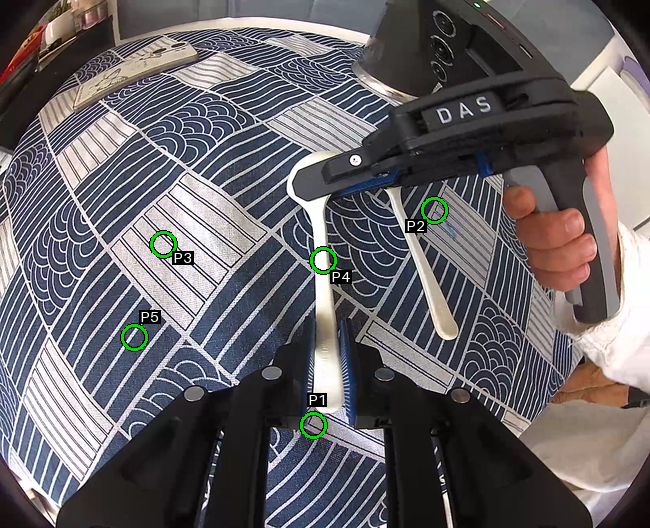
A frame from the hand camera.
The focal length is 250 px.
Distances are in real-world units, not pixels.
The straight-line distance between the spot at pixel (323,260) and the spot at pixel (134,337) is 11.3 cm.
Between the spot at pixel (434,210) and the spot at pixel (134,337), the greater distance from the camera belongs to the spot at pixel (434,210).
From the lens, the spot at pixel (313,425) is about 11.0 cm away.
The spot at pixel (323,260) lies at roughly 13.5 cm from the camera.
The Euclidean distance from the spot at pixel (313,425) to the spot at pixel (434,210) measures 17.6 cm.
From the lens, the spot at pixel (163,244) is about 12.1 cm away.
